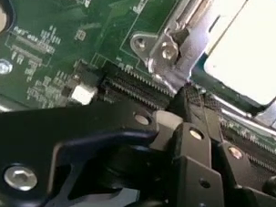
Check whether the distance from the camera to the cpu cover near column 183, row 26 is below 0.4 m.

yes

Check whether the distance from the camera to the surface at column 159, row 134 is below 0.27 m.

yes

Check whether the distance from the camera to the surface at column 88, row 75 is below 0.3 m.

yes

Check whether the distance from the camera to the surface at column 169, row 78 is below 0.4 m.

yes

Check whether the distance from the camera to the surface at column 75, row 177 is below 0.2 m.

yes

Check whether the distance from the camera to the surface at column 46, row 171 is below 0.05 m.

no

